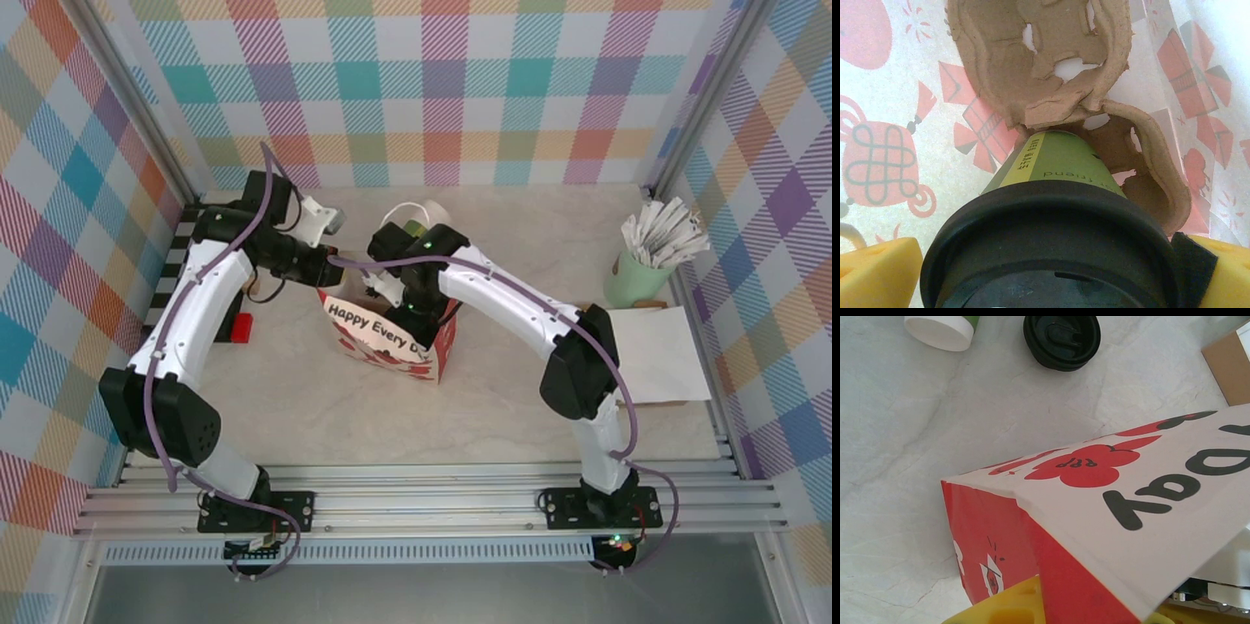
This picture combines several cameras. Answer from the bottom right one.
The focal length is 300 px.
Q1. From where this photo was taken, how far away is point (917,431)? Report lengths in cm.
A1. About 30.4 centimetres from the camera.

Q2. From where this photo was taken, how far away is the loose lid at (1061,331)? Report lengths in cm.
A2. About 35.4 centimetres from the camera.

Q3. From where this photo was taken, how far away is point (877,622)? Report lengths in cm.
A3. About 27.1 centimetres from the camera.

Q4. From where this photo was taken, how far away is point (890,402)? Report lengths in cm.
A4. About 29.9 centimetres from the camera.

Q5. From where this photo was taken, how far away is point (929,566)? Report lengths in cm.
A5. About 29.2 centimetres from the camera.

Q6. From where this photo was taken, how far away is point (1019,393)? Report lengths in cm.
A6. About 34.7 centimetres from the camera.

